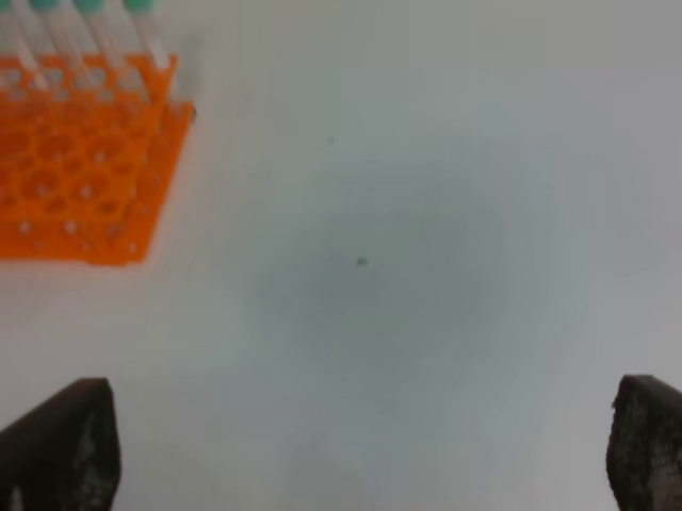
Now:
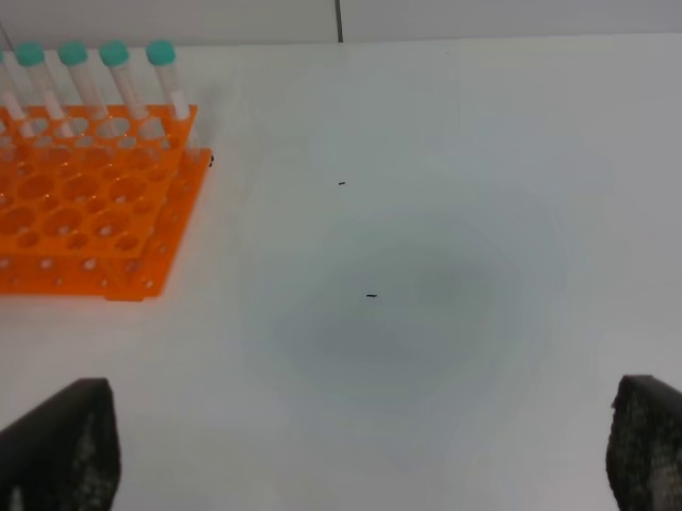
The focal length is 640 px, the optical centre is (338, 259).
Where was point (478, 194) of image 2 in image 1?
[474, 149]
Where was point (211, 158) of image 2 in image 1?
[193, 112]
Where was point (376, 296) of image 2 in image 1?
[366, 262]
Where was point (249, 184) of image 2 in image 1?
[235, 140]
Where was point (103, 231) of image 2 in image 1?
[83, 192]
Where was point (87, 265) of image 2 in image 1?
[68, 228]
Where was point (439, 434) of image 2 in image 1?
[432, 401]
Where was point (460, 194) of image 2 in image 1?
[455, 149]
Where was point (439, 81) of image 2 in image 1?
[433, 27]
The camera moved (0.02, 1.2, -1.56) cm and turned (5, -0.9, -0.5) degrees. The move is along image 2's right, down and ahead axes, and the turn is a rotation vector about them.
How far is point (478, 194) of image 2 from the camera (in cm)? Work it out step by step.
In image 1: (474, 149)
Lens distortion: small
With the camera's turn undone = (474, 149) rotated by (-5, 0.9, 0.5) degrees = (484, 207)
Parallax in y = 207 - 194 = 13 px
Pixels from centre = 207 - 259 = -52 px
Depth = (focal length * move down - pixels from centre * move ahead) / parallax = (640 * 1.2 - (-52) * (-1.56)) / 13 = (768 - 81.12) / 13 = 686.88 / 13 = 52.8 cm
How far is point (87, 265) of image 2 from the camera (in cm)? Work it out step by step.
In image 1: (68, 228)
Lens distortion: small
With the camera's turn undone = (68, 228) rotated by (-5, 0.9, 0.5) degrees = (80, 282)
Parallax in y = 282 - 265 = 17 px
Pixels from centre = 282 - 259 = 23 px
Depth = (focal length * move down - pixels from centre * move ahead) / parallax = (640 * 1.2 - 23 * (-1.56)) / 17 = (768 - (-35.88)) / 17 = 803.88 / 17 = 47.3 cm
